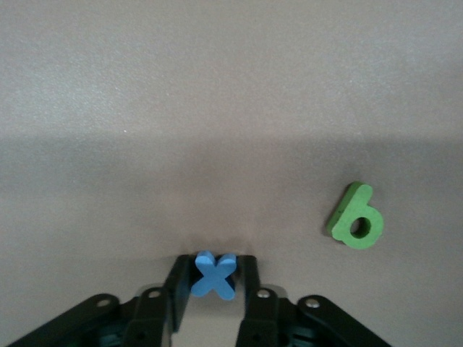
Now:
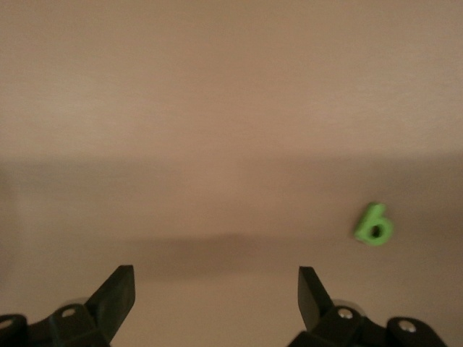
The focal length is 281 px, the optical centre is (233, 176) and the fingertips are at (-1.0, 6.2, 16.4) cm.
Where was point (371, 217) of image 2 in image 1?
[353, 204]
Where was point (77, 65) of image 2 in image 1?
out of view
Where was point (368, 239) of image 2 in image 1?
[350, 239]
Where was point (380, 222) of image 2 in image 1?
[366, 213]
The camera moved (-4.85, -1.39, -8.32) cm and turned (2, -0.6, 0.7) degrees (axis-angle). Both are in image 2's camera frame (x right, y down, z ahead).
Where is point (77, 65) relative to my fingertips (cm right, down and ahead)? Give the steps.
In image 1: out of view, so can't triangulate
Estimated depth ≈ 22.1 cm
Right of the camera ≈ -12.4 cm
Down from the camera ≈ -8.9 cm
Offset = (right, down, depth) − fingertips = (-12.4, -8.9, 22.1) − (-1.0, 6.2, 16.4) = (-11.4, -15.1, 5.7) cm
Is that point where the fingertips would close? no
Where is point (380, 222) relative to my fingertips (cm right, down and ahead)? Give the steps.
In image 1: (366, 213)
Lens distortion: small
With the camera's turn undone = (366, 213) rotated by (-2, 0.6, -0.7) degrees = (371, 222)
Parallax in x = 371 − 380 = -9 px, too small to triangulate
Estimated depth ≈ 22.4 cm
Right of the camera = (x − centre x) × depth ÷ focal length = (380 − 233) × 22.4 ÷ 281 = 11.7 cm
Down from the camera = (y − centre y) × depth ÷ focal length = (222 − 176) × 22.4 ÷ 281 = 3.7 cm
Offset = (right, down, depth) − fingertips = (11.7, 3.7, 22.4) − (-1.0, 6.2, 16.4) = (12.7, -2.5, 6.0) cm
Is that point where the fingertips would close? no
